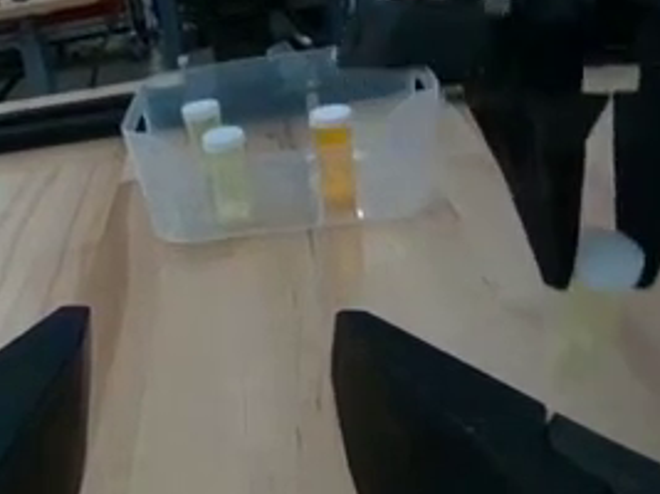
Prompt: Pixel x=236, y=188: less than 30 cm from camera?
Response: no

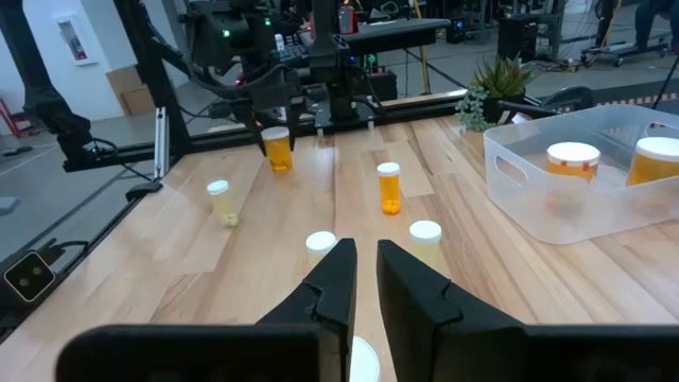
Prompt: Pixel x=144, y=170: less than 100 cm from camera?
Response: yes

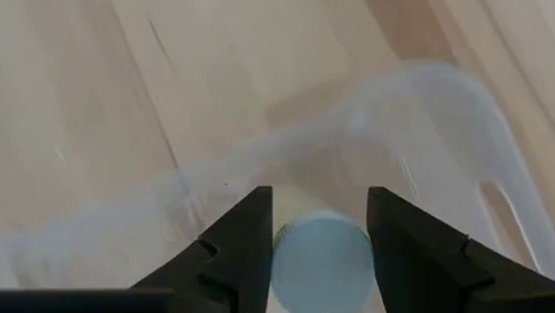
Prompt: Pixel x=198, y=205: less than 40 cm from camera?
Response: yes

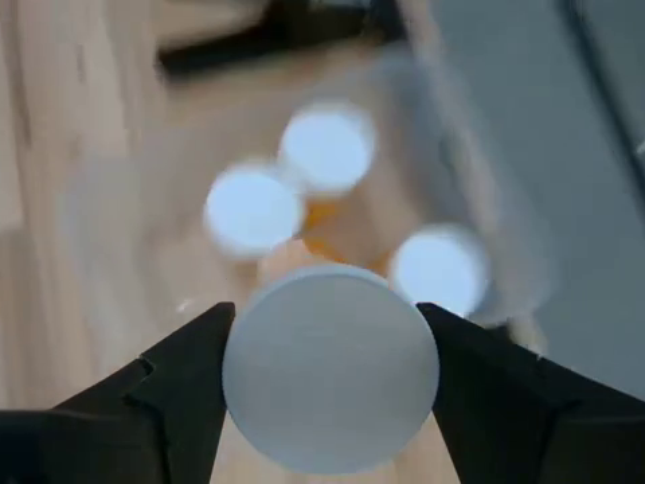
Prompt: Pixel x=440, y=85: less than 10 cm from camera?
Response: no

